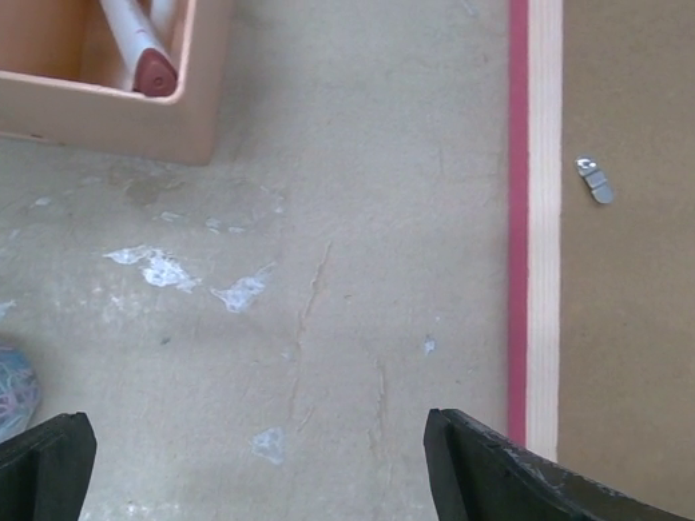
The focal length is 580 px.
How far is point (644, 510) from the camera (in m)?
0.084
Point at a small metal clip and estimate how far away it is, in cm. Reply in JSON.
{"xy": [591, 172], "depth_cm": 25.2}
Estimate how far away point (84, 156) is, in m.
0.250
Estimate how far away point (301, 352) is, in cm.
25.9
